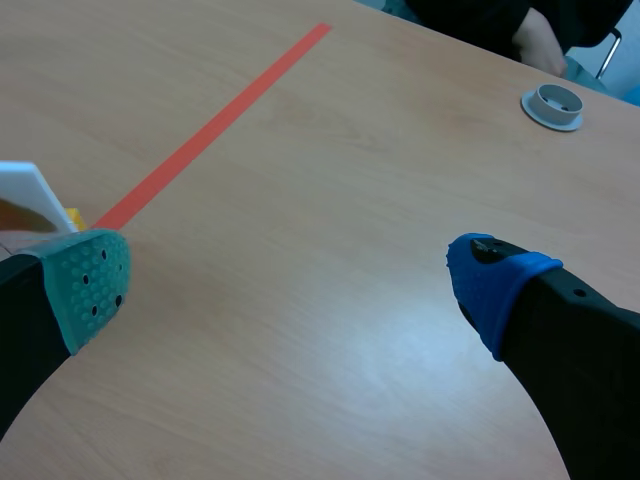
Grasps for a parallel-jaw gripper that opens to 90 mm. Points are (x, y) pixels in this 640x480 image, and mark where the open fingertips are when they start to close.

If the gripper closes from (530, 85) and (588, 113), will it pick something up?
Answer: No

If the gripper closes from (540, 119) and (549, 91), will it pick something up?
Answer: Yes

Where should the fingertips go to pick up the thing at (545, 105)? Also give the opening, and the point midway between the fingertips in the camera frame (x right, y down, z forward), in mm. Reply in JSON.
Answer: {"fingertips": [[523, 91], [582, 123]], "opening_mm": 82, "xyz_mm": [291, -168, 497]}

